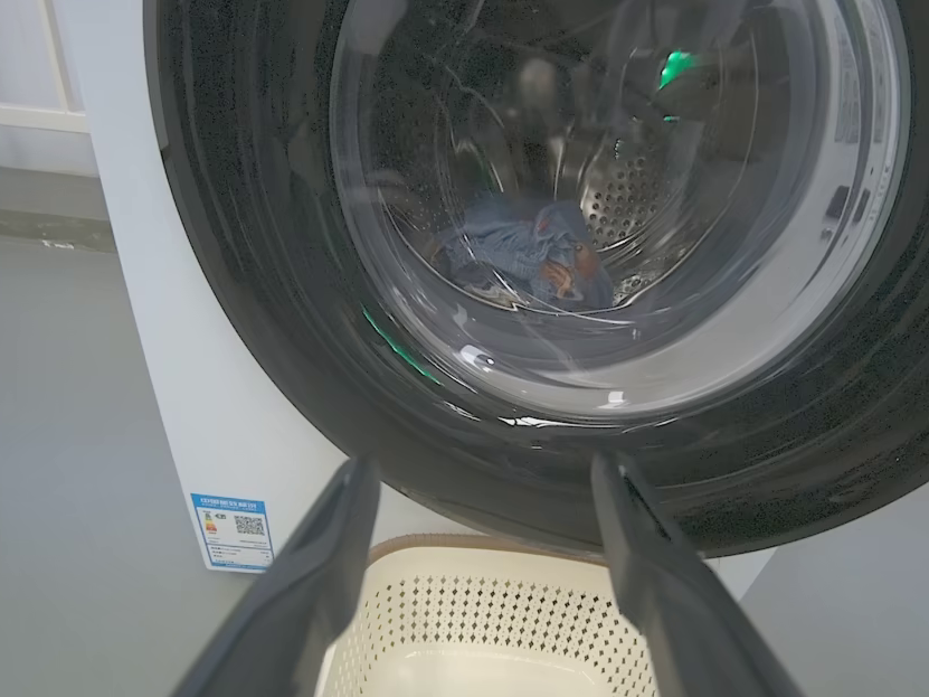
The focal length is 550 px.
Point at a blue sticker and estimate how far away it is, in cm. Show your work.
Position in the image: (234, 530)
Endpoints: (199, 530), (270, 536)
Span in pixels = √((270 - 199)² + (536 - 530)²) = 71 px
True span ≈ 6.4 cm
Distance = focal length × true span / span in pixels = 550 × 6.4 / 71 = 49.6 cm
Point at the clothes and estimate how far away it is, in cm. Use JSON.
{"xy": [531, 245], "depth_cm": 43.3}
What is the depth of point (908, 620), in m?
0.600
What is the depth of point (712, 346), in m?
0.390
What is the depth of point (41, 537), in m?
0.535
